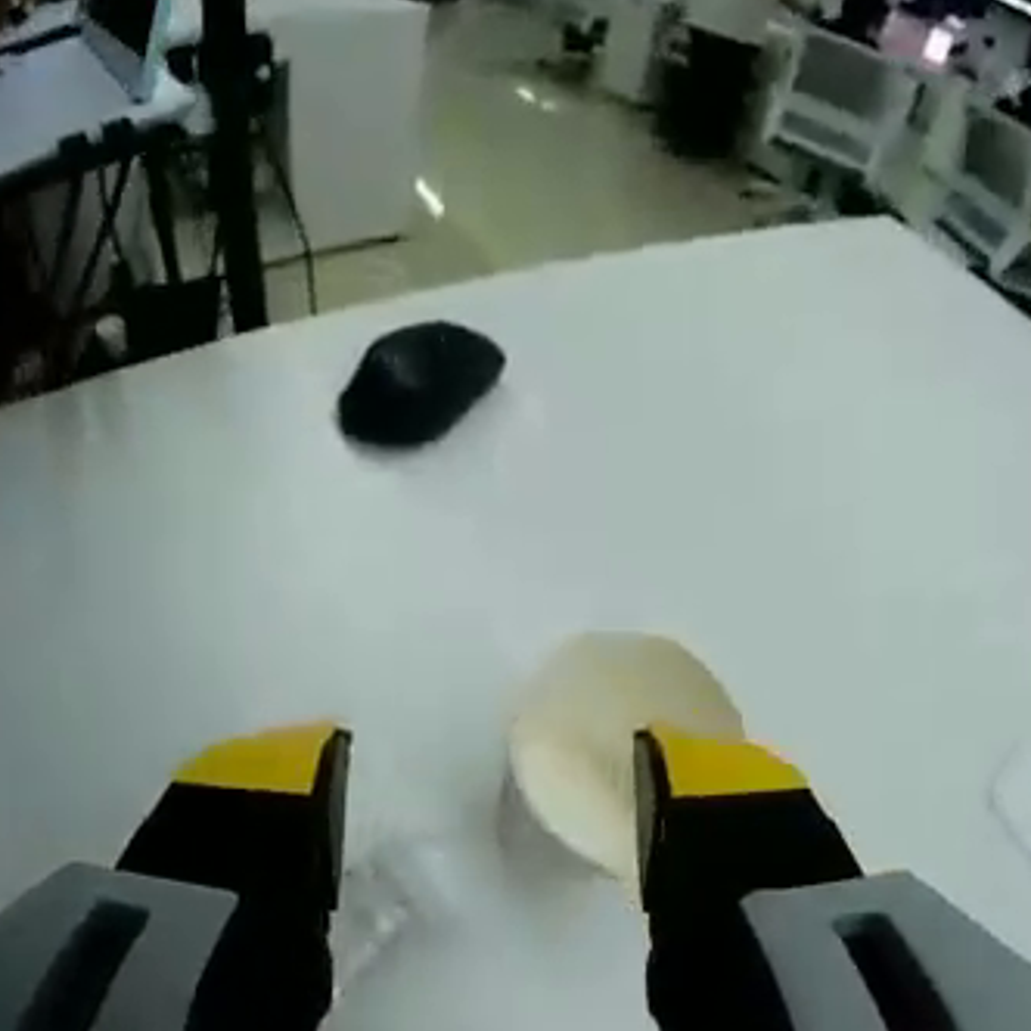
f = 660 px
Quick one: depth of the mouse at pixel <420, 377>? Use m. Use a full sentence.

The depth of the mouse at pixel <420, 377> is 0.330 meters.

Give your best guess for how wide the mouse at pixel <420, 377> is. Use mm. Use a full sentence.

The real-world width of the mouse at pixel <420, 377> is close to 61 millimeters.

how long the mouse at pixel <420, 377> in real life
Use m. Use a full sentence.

At full length, the mouse at pixel <420, 377> measures close to 0.087 meters.

